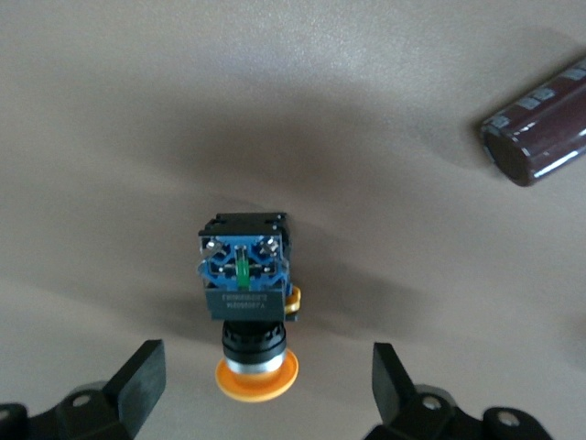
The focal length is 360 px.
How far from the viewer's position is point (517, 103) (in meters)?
0.128

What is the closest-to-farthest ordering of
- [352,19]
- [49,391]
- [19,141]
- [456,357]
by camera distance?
1. [352,19]
2. [19,141]
3. [456,357]
4. [49,391]

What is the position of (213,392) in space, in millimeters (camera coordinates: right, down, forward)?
(-46, 96, 197)

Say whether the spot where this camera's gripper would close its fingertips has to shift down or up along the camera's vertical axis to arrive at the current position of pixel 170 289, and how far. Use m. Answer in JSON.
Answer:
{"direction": "up", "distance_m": 0.026}

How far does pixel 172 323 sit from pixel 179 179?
0.252 ft

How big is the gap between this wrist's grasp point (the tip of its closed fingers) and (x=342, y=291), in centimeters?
4.3

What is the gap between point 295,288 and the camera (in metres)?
0.164

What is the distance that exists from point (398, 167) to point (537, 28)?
0.228 feet

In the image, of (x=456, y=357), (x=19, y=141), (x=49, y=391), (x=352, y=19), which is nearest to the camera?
(x=352, y=19)

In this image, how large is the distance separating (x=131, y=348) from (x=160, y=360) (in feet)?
0.174

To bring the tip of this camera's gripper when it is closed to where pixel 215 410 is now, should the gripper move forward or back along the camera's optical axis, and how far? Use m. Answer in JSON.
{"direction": "forward", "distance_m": 0.038}

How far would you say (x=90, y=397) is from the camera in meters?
0.107

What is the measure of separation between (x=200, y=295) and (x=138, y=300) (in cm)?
3.2

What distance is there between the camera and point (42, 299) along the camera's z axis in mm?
181

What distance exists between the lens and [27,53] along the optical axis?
5.55 inches

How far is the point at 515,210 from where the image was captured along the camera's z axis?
0.154 metres

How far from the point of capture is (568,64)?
134 millimetres

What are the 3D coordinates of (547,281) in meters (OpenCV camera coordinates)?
(0.119, 0.028, 0.165)

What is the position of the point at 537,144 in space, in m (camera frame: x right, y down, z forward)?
(0.084, -0.027, 0.121)

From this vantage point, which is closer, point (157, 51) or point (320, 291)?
point (157, 51)

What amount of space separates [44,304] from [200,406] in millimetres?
100

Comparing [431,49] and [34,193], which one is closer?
[431,49]

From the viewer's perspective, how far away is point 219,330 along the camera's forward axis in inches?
7.22

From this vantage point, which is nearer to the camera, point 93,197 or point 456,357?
point 93,197

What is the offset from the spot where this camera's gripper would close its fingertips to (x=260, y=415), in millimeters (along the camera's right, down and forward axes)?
(-9, 51, 38)

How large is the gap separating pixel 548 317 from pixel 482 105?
11.0 centimetres

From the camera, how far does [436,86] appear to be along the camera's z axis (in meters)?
0.138
